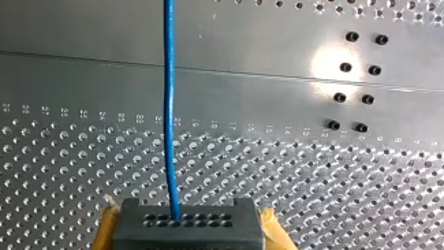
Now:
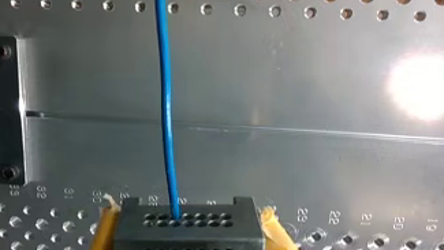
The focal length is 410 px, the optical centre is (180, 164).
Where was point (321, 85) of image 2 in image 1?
[127, 33]
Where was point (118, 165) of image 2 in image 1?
[2, 84]
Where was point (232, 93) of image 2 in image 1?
[74, 36]
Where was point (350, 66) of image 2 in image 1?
[142, 22]
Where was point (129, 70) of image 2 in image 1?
[5, 19]
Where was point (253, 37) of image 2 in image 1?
[84, 1]
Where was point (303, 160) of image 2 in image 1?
[121, 81]
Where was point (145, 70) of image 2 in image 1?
[16, 19]
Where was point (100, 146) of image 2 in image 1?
out of view
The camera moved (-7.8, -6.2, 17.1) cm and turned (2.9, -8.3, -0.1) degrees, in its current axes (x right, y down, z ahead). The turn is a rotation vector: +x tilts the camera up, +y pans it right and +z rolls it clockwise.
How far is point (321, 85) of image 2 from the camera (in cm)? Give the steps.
Match in image 1: (127, 33)
Lens distortion: small
Corrected for the turn = (127, 33) rotated by (-2.9, 8.3, 0.1) degrees = (187, 56)
Disparity in x = 187 - 321 = -134 px
Pixels from centre = 187 - 180 = 7 px
Depth = (focal length × move right - pixels from centre × move ahead) / disparity = (410 × (-7.8) - 7 × 17.1) / (-134) = (-3198 - 119.7) / (-134) = -3317.7 / (-134) = 24.8 cm
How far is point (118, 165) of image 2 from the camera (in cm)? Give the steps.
Match in image 1: (2, 84)
Lens distortion: small
Corrected for the turn = (2, 84) rotated by (-2.9, 8.3, 0.1) degrees = (70, 109)
Disparity in y = 109 - 165 = -56 px
Pixels from centre = 109 - 164 = -55 px
Depth = (focal length × move down - pixels from centre × move ahead) / disparity = (410 × (-6.2) - (-55) × 17.1) / (-56) = (-2542 - (-940.5)) / (-56) = -1601.5 / (-56) = 28.6 cm
